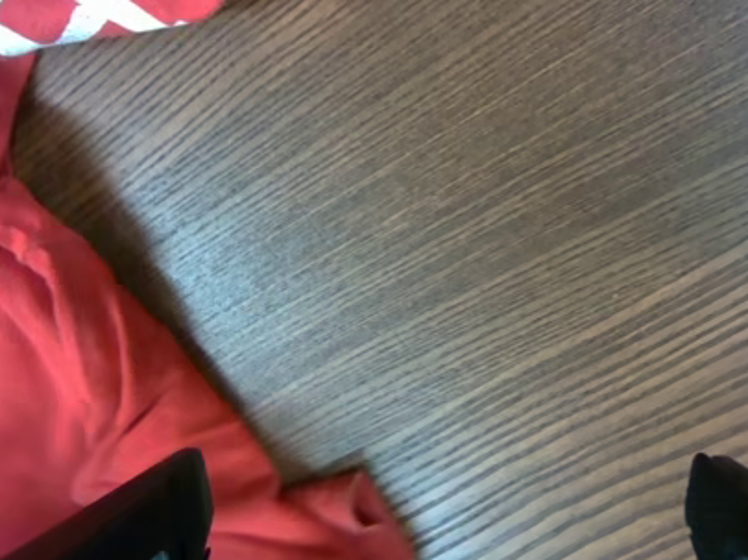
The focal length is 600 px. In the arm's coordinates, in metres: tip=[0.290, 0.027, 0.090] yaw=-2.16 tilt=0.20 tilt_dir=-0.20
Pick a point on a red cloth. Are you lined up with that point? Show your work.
Red cloth: at (43, 392)
Going straight down, the gripper lands at: (488, 294)
Gap right in the picture: about -0.156 m
Gap up in the picture: about -0.040 m
Picture right, in the arm's axes = (cos(yaw), sin(yaw)) = (cos(-2.16), sin(-2.16)) = (-0.556, -0.831)
Picture up, in the arm's axes = (-sin(yaw), cos(yaw)) = (0.831, -0.556)
Move = gap right * picture right + gap up * picture up = -0.156 * (-0.556, -0.831) + (-0.040) * (0.831, -0.556) = (0.053, 0.152) m
New position = tip + move = (0.290, 0.027) + (0.053, 0.152) = (0.343, 0.179) m
Length of the move = sqrt(0.053^2 + 0.152^2) = 0.161 m
Lined up (within 0.02 m)? 0.161 >= 0.02, so no
